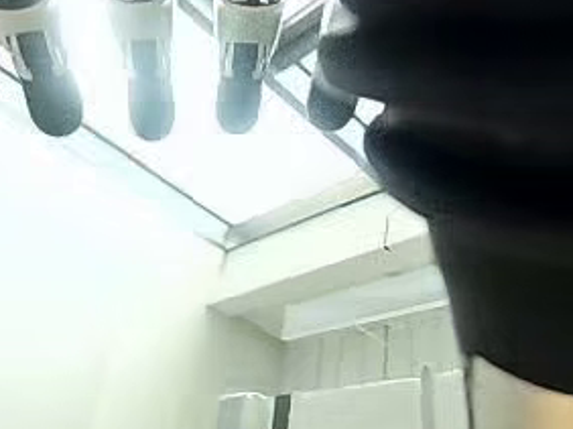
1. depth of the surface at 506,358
7.4 centimeters
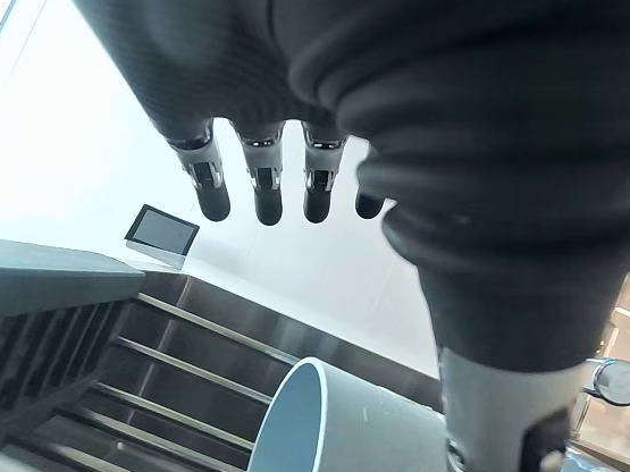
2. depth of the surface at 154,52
7.2 centimeters
